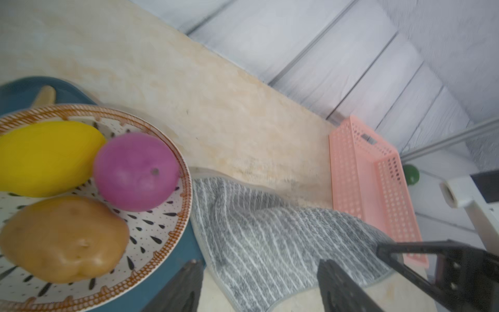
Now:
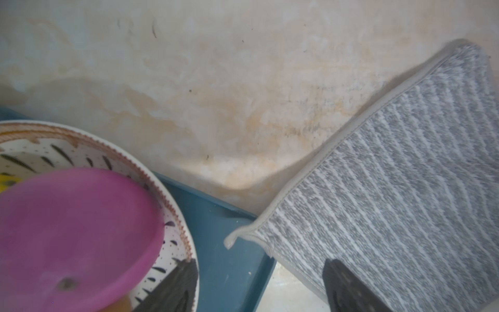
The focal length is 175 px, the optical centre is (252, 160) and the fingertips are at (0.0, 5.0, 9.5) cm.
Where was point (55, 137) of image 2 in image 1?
[137, 126]
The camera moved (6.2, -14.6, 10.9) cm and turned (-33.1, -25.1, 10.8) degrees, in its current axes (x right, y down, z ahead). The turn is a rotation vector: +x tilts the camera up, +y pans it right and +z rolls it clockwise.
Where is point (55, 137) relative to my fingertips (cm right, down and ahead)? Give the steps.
In image 1: (137, 126)
Lens distortion: small
Corrected for the turn = (137, 126) rotated by (33.1, 25.1, -10.8) degrees = (197, 33)
Parallax in x = 197 - 55 = 142 px
Pixels from centre = 197 - 252 = -55 px
Depth = (focal length × move right - pixels from centre × move ahead) / parallax = (175 × 6.2 - (-55) × 10.9) / 142 = (1085 - (-599.5)) / 142 = 1684.5 / 142 = 11.9 cm
Right of the camera = (x - centre x) × depth / focal length = (55 - 252) × 11.9 / 175 = -13.4 cm
Down from the camera = (y - centre y) × depth / focal length = (137 - 160) × 11.9 / 175 = -1.6 cm
From the fingertips = (right, down, depth) - fingertips = (-13.4, -1.6, 11.9) - (0.0, 5.0, 9.5) = (-13.4, -6.6, 2.4) cm
Would the fingertips close on that exact spot? no
